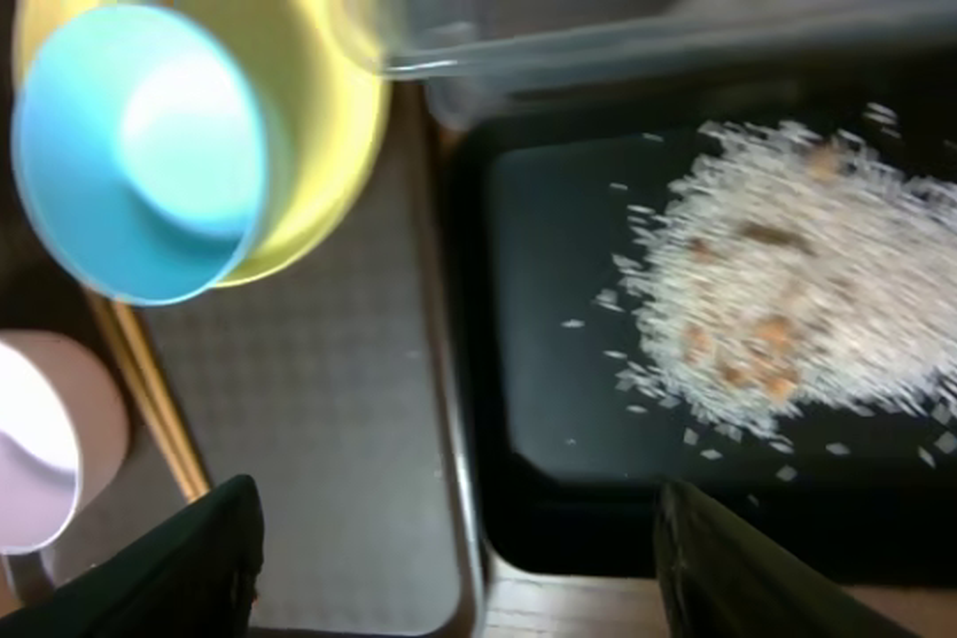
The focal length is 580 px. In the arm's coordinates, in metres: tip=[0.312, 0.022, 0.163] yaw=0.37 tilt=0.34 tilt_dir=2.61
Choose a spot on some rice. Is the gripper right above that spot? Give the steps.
Rice: at (821, 284)
Where the gripper would land: (536, 331)
Offset right in the picture: about 0.113 m
Offset up in the picture: about 0.025 m
Picture right, in the arm's axes = (cos(yaw), sin(yaw)) = (cos(0.37), sin(0.37)) = (0.932, 0.362)
Picture up, in the arm's axes = (-sin(yaw), cos(yaw)) = (-0.362, 0.932)
Move = offset right * picture right + offset up * picture up = 0.113 * (0.932, 0.362) + 0.025 * (-0.362, 0.932) = (0.096, 0.064) m
Goal = tip + move = (0.312, 0.022) + (0.096, 0.064) = (0.408, 0.086) m
Distance to move = sqrt(0.096^2 + 0.064^2) = 0.115 m
Lined up (within 0.02 m)? 0.115 >= 0.02, so no
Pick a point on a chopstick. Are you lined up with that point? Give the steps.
Chopstick: at (116, 319)
Where the gripper would land: (536, 331)
Offset right in the picture: about -0.227 m
Offset up in the picture: about -0.004 m
Picture right, in the arm's axes = (cos(yaw), sin(yaw)) = (cos(0.37), sin(0.37)) = (0.932, 0.362)
Picture up, in the arm's axes = (-sin(yaw), cos(yaw)) = (-0.362, 0.932)
Move = offset right * picture right + offset up * picture up = -0.227 * (0.932, 0.362) + (-0.004) * (-0.362, 0.932) = (-0.210, -0.086) m
Goal = tip + move = (0.312, 0.022) + (-0.210, -0.086) = (0.102, -0.064) m
Distance to move = sqrt((-0.210)^2 + (-0.086)^2) = 0.227 m
Lined up (within 0.02 m)? 0.227 >= 0.02, so no
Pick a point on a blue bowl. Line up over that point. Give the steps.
Blue bowl: at (140, 132)
Where the gripper would land: (536, 331)
Offset right in the picture: about -0.194 m
Offset up in the picture: about 0.092 m
Picture right, in the arm's axes = (cos(yaw), sin(yaw)) = (cos(0.37), sin(0.37)) = (0.932, 0.362)
Picture up, in the arm's axes = (-sin(yaw), cos(yaw)) = (-0.362, 0.932)
Move = offset right * picture right + offset up * picture up = -0.194 * (0.932, 0.362) + 0.092 * (-0.362, 0.932) = (-0.214, 0.016) m
Goal = tip + move = (0.312, 0.022) + (-0.214, 0.016) = (0.098, 0.038) m
Distance to move = sqrt((-0.214)^2 + 0.016^2) = 0.215 m
Lined up to begin with (within 0.02 m)? 0.215 >= 0.02, so no
